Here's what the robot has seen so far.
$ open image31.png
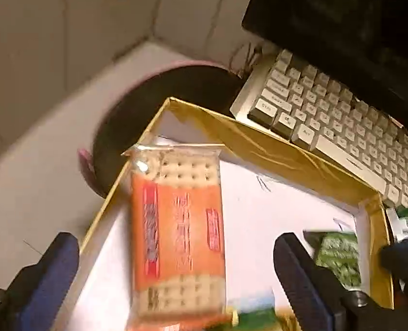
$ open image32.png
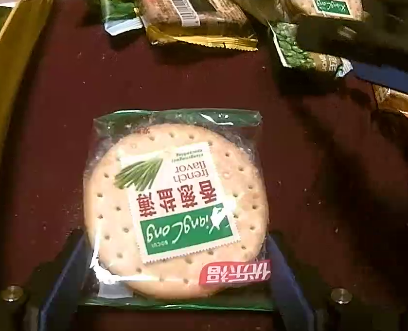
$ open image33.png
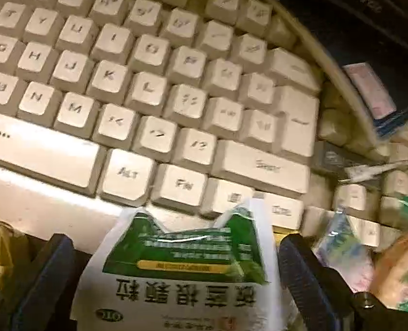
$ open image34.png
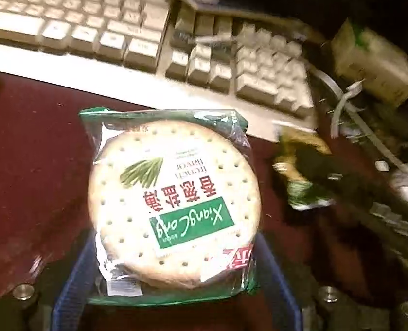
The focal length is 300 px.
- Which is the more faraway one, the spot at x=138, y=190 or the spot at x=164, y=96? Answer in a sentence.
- Between the spot at x=138, y=190 and the spot at x=164, y=96, the more distant from the lens is the spot at x=164, y=96.
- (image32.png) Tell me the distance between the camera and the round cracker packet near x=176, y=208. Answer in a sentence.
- The distance between the camera and the round cracker packet near x=176, y=208 comes out to 0.104 metres.
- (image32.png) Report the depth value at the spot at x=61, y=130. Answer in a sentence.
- The picture puts the spot at x=61, y=130 at a depth of 0.136 metres.
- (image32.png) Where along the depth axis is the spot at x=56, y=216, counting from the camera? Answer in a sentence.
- Seen from the camera, the spot at x=56, y=216 lies at a depth of 0.117 metres.
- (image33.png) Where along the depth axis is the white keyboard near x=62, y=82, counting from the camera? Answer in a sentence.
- In camera coordinates, the white keyboard near x=62, y=82 has a depth of 0.109 metres.
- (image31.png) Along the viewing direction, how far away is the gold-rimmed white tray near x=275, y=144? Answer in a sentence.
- The gold-rimmed white tray near x=275, y=144 sits 0.248 metres from the camera.
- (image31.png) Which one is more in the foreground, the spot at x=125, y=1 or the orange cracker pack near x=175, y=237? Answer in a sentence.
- In the comparison between the spot at x=125, y=1 and the orange cracker pack near x=175, y=237, the closer to the camera is the orange cracker pack near x=175, y=237.
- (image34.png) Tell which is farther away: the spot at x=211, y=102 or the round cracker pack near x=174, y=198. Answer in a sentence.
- For the spot at x=211, y=102 versus the round cracker pack near x=174, y=198, the deeper object is the spot at x=211, y=102.
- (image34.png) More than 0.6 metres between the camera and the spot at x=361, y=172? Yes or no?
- No.
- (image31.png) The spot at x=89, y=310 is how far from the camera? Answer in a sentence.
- Looking through the camera, the spot at x=89, y=310 is about 0.154 metres away.
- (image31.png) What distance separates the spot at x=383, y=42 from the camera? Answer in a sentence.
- From where the picture was taken, the spot at x=383, y=42 is about 0.287 metres away.
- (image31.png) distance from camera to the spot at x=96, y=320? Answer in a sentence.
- From where the picture was taken, the spot at x=96, y=320 is about 0.152 metres away.
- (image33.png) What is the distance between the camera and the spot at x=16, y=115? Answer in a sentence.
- Relative to the camera, the spot at x=16, y=115 sits at a depth of 0.102 metres.
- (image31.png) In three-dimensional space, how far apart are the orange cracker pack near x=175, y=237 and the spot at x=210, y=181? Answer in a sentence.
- The segment joining the orange cracker pack near x=175, y=237 and the spot at x=210, y=181 has a length of 0.042 metres.
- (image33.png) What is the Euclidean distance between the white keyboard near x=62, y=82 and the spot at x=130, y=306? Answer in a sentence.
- The direct distance between the white keyboard near x=62, y=82 and the spot at x=130, y=306 works out to 0.090 metres.
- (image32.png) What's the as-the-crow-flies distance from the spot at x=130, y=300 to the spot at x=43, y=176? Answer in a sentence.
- The distance separating the spot at x=130, y=300 and the spot at x=43, y=176 is roughly 0.070 metres.
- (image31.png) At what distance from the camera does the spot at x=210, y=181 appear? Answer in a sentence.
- Measured from the camera, the spot at x=210, y=181 is 0.186 metres away.
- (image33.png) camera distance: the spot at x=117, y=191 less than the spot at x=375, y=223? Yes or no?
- Yes.
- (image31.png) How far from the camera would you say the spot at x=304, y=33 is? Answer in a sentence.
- The estimated depth of the spot at x=304, y=33 from the camera is 0.322 metres.
